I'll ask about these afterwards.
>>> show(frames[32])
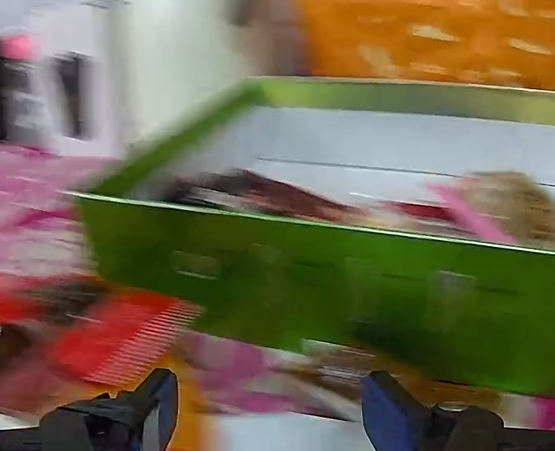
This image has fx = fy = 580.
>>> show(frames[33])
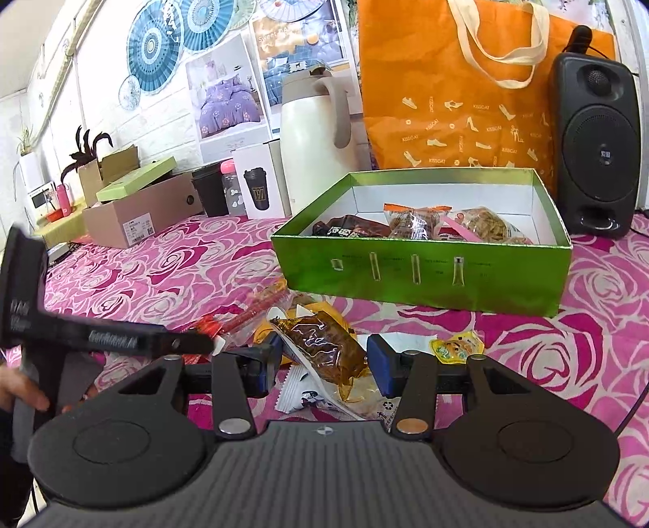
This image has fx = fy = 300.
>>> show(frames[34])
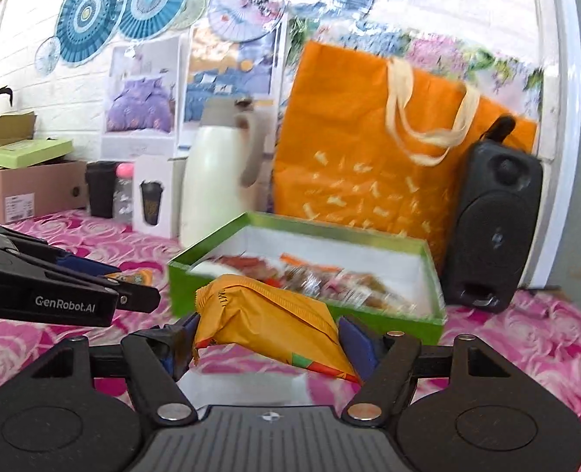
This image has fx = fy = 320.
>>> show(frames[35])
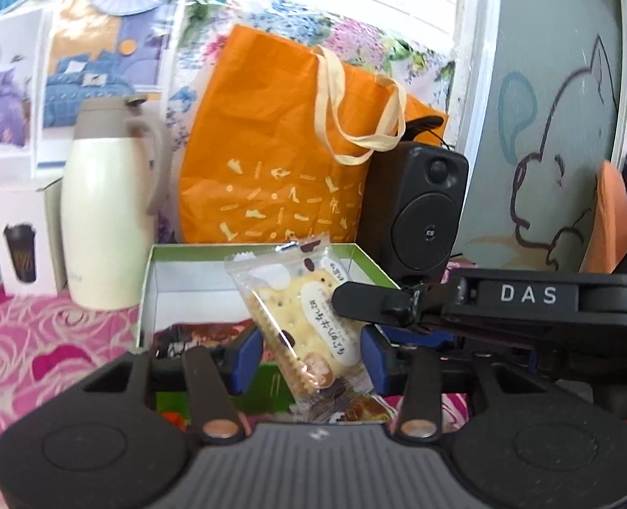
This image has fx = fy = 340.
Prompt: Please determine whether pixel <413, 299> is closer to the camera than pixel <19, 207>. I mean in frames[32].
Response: yes

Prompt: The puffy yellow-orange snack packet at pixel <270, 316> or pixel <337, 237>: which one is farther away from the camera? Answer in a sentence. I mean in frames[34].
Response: My answer is pixel <337, 237>.

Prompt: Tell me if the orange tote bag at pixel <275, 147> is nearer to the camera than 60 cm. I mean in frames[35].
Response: yes

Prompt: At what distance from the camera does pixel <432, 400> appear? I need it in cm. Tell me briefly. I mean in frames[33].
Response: 6.5 cm.

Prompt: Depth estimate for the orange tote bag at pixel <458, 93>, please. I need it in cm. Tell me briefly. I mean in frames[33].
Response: Close to 34.5 cm.

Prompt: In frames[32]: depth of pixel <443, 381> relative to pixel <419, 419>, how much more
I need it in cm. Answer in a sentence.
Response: Depth difference is 13.0 cm.

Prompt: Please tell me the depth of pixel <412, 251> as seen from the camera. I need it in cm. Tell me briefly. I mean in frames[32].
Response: Approximately 20.3 cm.

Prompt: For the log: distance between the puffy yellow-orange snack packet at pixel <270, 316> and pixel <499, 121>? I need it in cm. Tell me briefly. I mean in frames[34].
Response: Somewhere around 43.8 cm.

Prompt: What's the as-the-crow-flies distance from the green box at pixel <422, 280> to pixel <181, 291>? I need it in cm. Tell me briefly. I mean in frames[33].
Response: About 29.3 cm apart.

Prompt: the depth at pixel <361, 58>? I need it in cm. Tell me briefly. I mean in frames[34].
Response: 40.9 cm from the camera.

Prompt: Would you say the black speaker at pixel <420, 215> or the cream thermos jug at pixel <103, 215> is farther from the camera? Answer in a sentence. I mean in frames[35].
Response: The more distant is the black speaker.

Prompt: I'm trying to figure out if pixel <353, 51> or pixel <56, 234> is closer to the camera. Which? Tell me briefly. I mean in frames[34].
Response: Closer: pixel <353, 51>

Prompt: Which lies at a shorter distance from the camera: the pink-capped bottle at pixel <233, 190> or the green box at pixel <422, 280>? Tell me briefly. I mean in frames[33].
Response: The green box, by the look of it.

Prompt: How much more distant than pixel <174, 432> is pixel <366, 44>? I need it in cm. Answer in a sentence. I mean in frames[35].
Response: It's 39.3 cm farther away.

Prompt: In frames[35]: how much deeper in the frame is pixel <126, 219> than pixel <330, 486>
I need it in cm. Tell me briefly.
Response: Roughly 30.2 cm.

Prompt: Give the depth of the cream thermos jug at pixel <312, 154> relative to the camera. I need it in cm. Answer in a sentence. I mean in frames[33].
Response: I'd say 44.5 cm.

